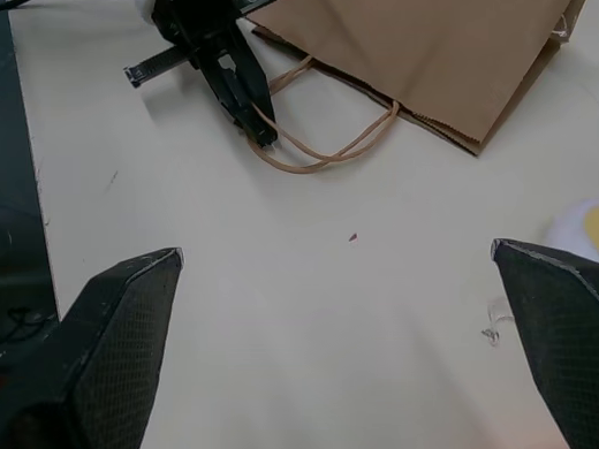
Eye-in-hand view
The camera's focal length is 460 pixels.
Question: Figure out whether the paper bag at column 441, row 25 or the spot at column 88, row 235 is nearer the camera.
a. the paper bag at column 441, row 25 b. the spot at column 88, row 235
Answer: b.

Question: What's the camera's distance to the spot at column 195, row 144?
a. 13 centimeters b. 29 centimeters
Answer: b.

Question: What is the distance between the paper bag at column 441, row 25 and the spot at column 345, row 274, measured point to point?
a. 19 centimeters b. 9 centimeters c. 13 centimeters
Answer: a.

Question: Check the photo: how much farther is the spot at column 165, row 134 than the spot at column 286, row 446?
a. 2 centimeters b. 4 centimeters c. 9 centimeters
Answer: c.

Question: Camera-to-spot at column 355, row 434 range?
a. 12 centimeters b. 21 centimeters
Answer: b.

